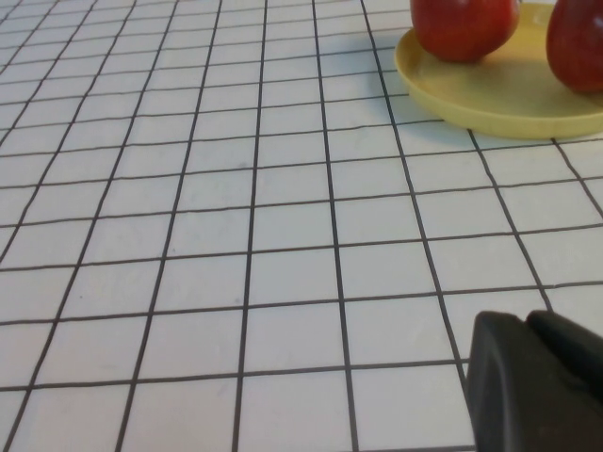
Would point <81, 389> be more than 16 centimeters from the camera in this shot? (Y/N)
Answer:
Y.
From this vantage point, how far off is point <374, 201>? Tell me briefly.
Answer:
Maybe 33.8 centimeters.
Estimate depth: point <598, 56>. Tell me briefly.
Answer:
34.7 centimeters, roughly.
